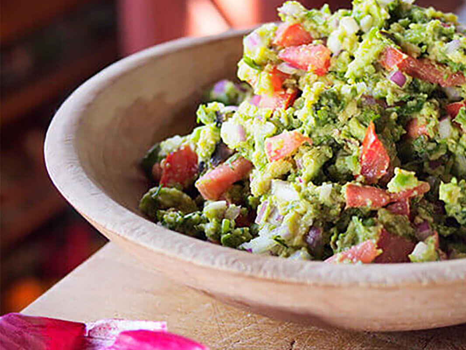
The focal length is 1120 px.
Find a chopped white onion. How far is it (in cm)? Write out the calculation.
Position in the image: (259, 245)
Edges: (239, 246), (277, 243)
Size in the image = sqrt((277 - 239)**2 + (246 - 243)**2) = 38 px
Real size ~ 1.2 cm
Depth = focal length * real size / size in the image = 1120 * 1.2 / 38 = 35.4 cm
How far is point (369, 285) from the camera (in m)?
0.310
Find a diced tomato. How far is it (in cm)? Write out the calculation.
Position in the image: (420, 68)
Edges: (380, 55), (464, 82)
Size in the image = sqrt((464 - 380)**2 + (82 - 55)**2) = 88 px
Real size ~ 2.9 cm
Depth = focal length * real size / size in the image = 1120 * 2.9 / 88 = 36.9 cm
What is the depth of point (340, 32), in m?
0.381
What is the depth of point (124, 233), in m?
0.333
